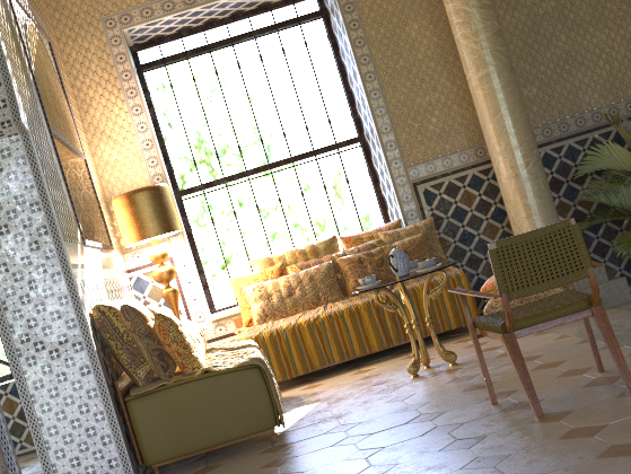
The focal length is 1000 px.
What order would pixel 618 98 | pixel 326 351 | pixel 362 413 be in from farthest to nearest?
pixel 618 98 → pixel 326 351 → pixel 362 413

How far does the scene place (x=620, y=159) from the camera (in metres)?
12.4

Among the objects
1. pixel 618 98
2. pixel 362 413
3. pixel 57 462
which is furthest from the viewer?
pixel 618 98

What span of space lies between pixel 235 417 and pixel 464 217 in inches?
232

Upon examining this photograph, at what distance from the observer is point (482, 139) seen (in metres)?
13.4

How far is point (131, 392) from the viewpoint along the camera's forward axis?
8416mm

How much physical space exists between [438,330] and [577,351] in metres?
3.27

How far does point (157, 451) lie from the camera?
27.5 ft

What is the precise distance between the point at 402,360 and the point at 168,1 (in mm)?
5631

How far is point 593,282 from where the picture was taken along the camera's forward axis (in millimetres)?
6908

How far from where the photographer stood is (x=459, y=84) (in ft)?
44.1

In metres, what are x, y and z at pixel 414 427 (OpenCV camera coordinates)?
(0.74, 1.44, 7.57)

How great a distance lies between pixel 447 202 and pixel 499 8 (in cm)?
263

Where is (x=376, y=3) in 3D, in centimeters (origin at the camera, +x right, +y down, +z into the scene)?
(78, -305, 1338)

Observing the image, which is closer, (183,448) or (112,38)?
(183,448)

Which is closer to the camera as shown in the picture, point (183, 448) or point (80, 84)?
point (183, 448)

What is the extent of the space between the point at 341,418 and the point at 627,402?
2.97 meters

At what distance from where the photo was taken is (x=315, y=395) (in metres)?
10.6

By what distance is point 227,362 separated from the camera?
878cm

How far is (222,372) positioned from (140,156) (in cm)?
532

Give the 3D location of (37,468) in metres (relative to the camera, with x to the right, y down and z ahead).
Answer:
(-3.19, 2.67, 11.17)

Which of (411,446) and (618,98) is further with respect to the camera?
(618,98)

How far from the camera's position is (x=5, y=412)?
1275 centimetres
